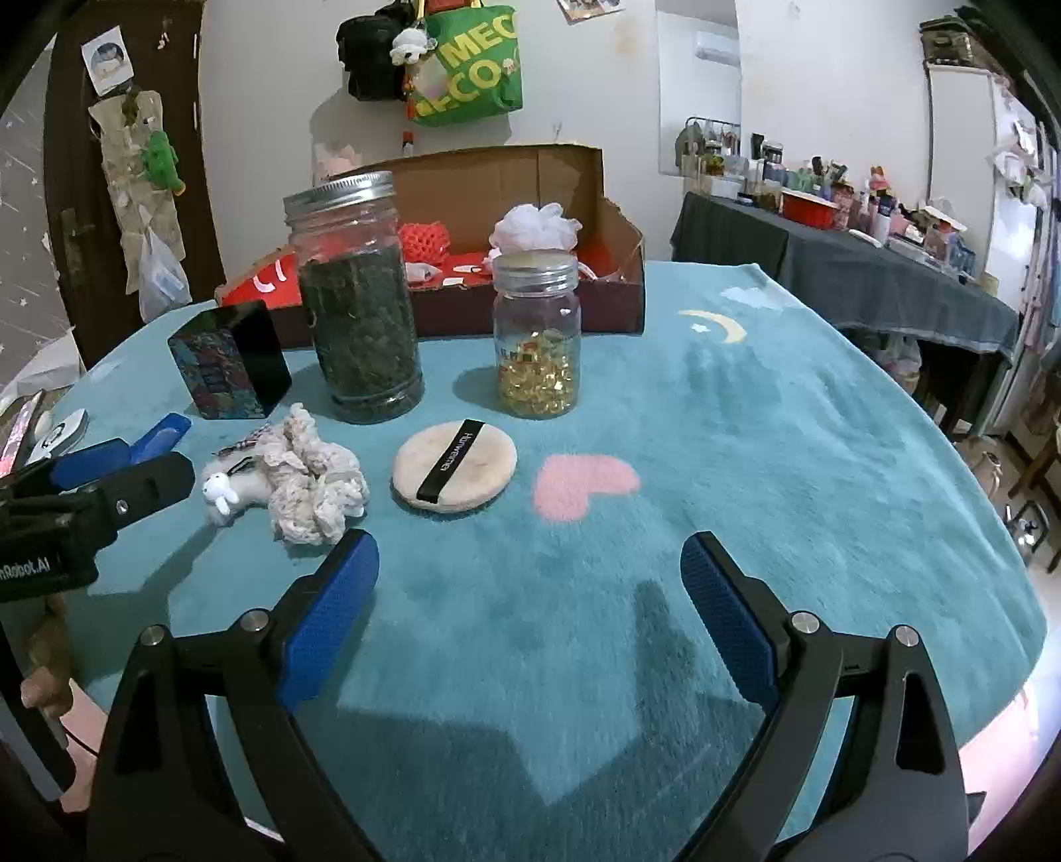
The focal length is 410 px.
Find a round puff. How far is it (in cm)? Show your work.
Position in the image: (455, 475)
Edges: (392, 466), (516, 466)
Apparent span = 516 - 392 = 124 px
True span ≈ 5.2 cm
Depth = focal length × true span / apparent span = 410 × 5.2 / 124 = 17.2 cm
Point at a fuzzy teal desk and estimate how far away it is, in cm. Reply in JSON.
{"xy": [762, 431], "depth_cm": 18.8}
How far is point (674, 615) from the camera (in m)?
0.116
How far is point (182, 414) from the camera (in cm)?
22.7
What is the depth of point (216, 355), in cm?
19.1
